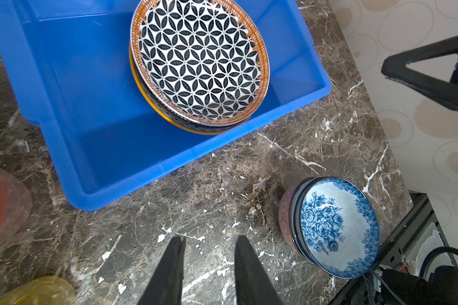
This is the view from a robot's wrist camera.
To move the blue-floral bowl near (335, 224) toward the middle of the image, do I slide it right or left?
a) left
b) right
a)
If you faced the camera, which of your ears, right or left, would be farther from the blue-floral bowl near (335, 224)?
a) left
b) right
b)
